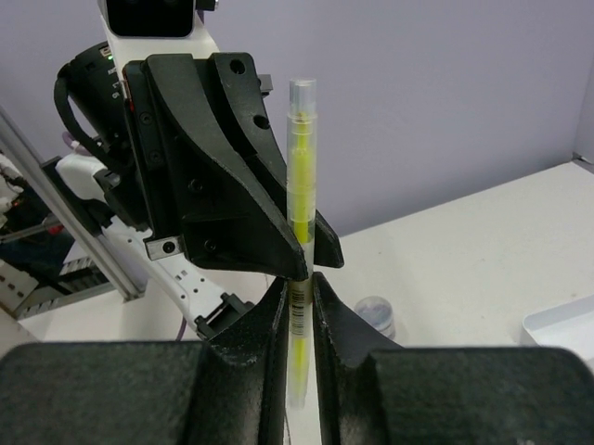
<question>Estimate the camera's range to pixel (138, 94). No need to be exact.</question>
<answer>17 centimetres</answer>
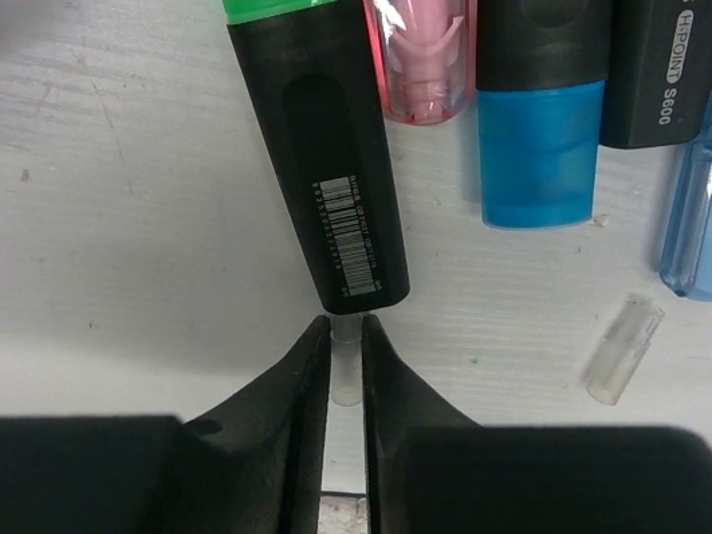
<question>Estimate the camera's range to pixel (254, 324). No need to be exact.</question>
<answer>15 centimetres</answer>
